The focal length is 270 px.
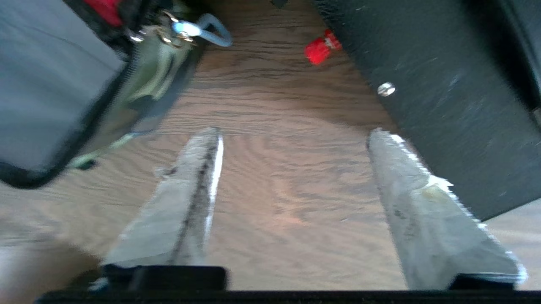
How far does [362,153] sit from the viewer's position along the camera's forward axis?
0.348 meters

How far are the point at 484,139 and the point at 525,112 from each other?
2.6 cm

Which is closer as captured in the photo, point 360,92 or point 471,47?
point 471,47

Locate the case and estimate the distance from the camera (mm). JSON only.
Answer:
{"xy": [443, 105], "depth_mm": 174}

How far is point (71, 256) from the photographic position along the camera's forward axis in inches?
21.35

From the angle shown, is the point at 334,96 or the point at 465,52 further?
the point at 334,96

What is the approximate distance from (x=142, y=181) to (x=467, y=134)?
425 mm

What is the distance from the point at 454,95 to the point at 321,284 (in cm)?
39.0

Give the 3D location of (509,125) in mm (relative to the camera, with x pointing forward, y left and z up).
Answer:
(172, -154, 18)

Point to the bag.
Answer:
(50,92)

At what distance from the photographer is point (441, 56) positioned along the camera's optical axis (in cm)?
16.4

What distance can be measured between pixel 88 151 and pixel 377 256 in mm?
402

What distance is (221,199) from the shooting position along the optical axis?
0.419 m

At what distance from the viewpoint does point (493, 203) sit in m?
0.195

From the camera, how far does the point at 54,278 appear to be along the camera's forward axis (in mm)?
582

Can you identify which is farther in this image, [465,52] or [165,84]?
[165,84]

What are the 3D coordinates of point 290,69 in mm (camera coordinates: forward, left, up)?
(321, -24, 100)

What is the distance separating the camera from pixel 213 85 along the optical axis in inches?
13.62

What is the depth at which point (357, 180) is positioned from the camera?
0.365 metres
